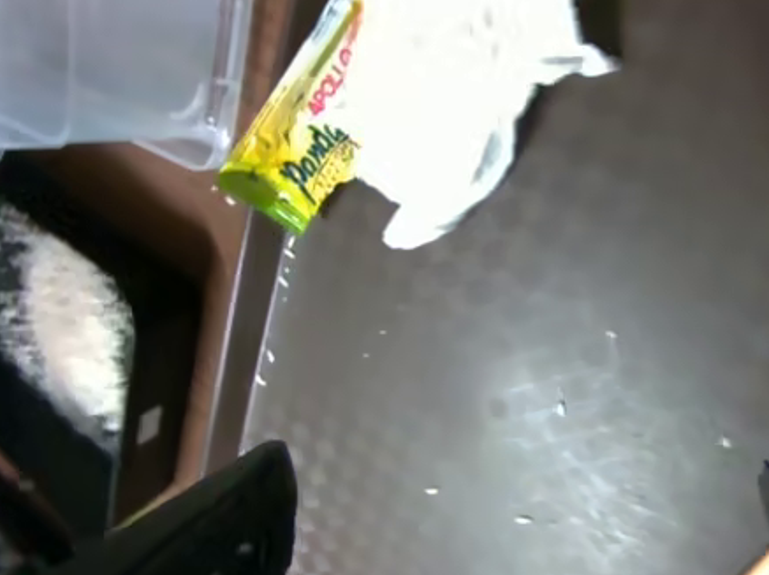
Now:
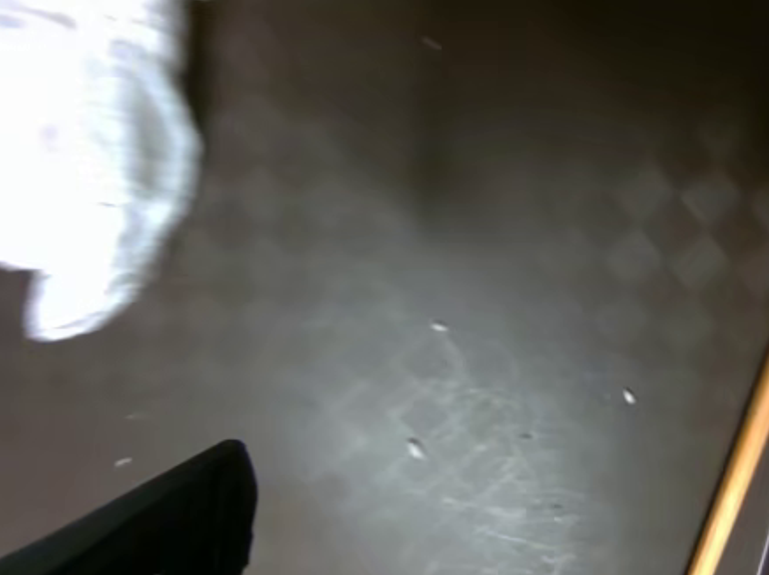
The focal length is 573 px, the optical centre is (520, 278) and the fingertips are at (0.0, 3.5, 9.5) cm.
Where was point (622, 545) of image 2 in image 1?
[676, 551]
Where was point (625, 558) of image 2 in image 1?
[675, 562]
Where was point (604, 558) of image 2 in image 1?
[660, 554]
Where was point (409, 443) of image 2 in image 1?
[558, 403]
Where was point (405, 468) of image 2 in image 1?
[549, 418]
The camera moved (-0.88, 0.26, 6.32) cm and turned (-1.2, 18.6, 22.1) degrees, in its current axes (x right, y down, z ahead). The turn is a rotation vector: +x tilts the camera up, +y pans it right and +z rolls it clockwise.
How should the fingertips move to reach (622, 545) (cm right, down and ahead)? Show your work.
Same point in image 1: (676, 551)
Lens distortion: small
Corrected for the turn = (676, 551) rotated by (1.2, -18.6, -22.1) degrees = (572, 482)
Shift in y = 482 - 545 = -63 px
Pixels from centre = 482 - 278 = 204 px
Depth = (focal length * move down - pixels from centre * move ahead) / shift = (573 * 0.26 - 204 * 6.32) / (-63) = (148.98 - 1289.28) / (-63) = -1140.3 / (-63) = 18.1 cm
Right of the camera = (x - centre x) * depth / focal length = (622 - 520) * 18.1 / 573 = 3.2 cm
Down from the camera = (y - centre y) * depth / focal length = (545 - 278) * 18.1 / 573 = 8.4 cm
From the fingertips = (right, down, depth) - fingertips = (3.2, 8.4, 18.1) - (0.0, 3.5, 9.5) = (3.2, 4.9, 8.6) cm
Is that point where the fingertips would close? no
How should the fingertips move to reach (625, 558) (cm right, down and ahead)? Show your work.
Same point in image 1: (675, 562)
Lens distortion: small
Corrected for the turn = (675, 562) rotated by (1.2, -18.6, -22.1) degrees = (575, 492)
Shift in y = 492 - 558 = -66 px
Pixels from centre = 492 - 278 = 214 px
Depth = (focal length * move down - pixels from centre * move ahead) / shift = (573 * 0.26 - 214 * 6.32) / (-66) = (148.98 - 1352.48) / (-66) = -1203.5 / (-66) = 18.2 cm
Right of the camera = (x - centre x) * depth / focal length = (625 - 520) * 18.2 / 573 = 3.3 cm
Down from the camera = (y - centre y) * depth / focal length = (558 - 278) * 18.2 / 573 = 8.9 cm
From the fingertips = (right, down, depth) - fingertips = (3.3, 8.9, 18.2) - (0.0, 3.5, 9.5) = (3.3, 5.4, 8.7) cm
Is that point where the fingertips would close? no
